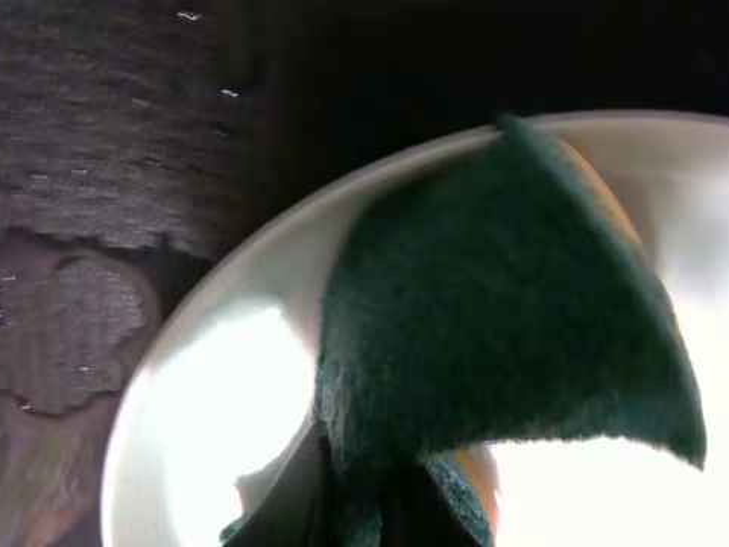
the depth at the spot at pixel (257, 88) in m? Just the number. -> 0.087
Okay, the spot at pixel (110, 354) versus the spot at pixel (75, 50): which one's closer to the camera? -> spot at pixel (75, 50)
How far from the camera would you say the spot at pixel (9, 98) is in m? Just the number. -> 0.087
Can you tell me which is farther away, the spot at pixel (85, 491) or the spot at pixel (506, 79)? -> spot at pixel (85, 491)
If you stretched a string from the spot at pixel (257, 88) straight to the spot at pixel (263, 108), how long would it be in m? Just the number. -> 0.003
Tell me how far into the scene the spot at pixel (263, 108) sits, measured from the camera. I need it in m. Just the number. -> 0.088
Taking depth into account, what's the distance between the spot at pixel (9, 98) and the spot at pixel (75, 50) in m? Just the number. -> 0.016
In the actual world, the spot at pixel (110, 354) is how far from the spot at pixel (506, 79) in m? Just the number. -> 0.098
